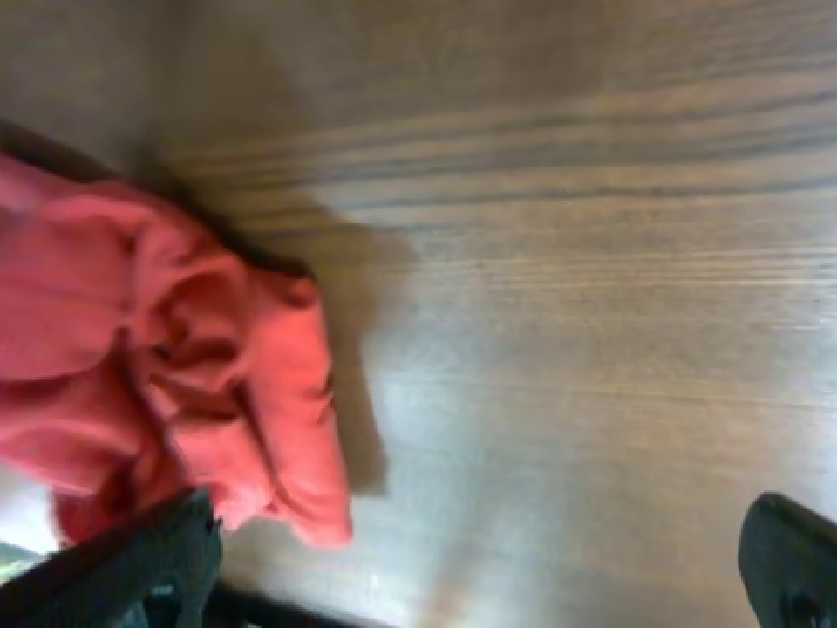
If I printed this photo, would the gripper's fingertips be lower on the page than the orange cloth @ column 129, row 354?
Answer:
yes
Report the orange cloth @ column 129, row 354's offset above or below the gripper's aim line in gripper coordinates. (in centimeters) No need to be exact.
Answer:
3 centimeters down
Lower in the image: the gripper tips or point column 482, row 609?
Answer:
point column 482, row 609
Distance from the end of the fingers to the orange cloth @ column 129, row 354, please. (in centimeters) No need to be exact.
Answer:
~18 centimeters
